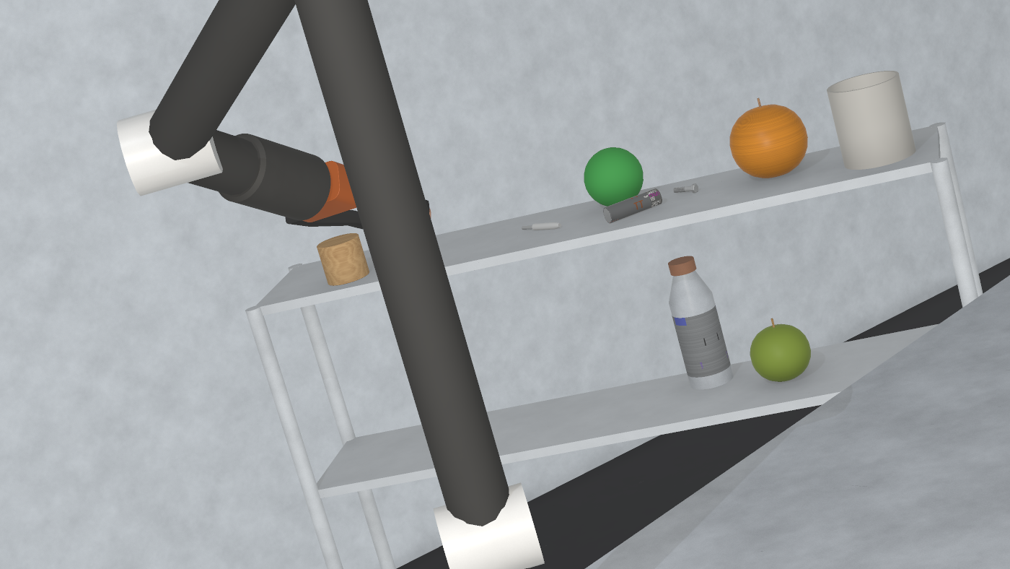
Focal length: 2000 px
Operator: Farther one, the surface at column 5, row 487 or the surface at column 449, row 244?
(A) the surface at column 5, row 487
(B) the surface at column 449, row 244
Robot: (A)
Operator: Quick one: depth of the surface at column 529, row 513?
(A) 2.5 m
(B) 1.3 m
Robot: (B)
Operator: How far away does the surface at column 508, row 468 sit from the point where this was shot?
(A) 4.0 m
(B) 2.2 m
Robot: (A)
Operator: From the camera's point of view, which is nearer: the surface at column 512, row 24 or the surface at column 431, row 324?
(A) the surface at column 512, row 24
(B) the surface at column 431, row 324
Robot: (B)
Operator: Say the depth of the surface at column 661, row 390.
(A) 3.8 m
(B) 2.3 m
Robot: (B)
